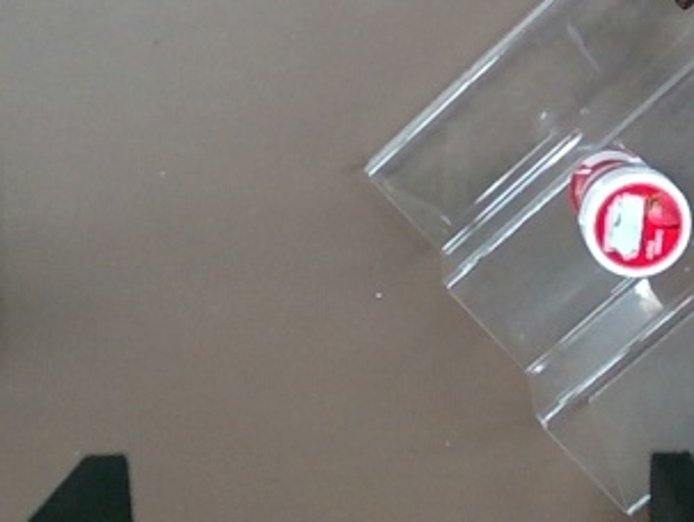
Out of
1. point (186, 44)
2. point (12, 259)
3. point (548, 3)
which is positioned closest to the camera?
point (548, 3)

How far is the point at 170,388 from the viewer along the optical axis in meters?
0.68

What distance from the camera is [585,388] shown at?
1.726 ft

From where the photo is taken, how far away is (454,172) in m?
0.61

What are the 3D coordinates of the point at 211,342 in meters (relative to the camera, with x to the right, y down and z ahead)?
(-0.094, 0.056, 0.670)

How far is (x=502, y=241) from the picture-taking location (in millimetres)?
580

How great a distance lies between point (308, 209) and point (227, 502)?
22.8 cm

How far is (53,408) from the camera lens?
0.70 metres

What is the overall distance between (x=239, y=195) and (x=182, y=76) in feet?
0.29

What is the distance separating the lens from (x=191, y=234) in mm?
649

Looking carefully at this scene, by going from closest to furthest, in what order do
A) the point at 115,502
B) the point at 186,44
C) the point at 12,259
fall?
1. the point at 115,502
2. the point at 186,44
3. the point at 12,259

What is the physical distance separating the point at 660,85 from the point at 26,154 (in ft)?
1.42

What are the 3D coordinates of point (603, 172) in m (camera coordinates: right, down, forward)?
(0.121, -0.041, 0.418)

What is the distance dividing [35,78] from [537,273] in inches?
14.20

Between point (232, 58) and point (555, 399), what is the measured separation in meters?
0.30

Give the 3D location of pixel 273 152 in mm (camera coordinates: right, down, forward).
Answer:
(-50, -74, 624)

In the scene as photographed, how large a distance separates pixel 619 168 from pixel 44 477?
0.50 meters

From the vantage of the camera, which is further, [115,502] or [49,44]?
[49,44]

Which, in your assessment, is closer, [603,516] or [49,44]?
[49,44]

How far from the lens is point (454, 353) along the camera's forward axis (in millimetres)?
647

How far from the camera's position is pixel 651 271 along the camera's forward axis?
1.319 ft

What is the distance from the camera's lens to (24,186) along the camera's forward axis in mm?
655

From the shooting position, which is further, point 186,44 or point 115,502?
point 186,44
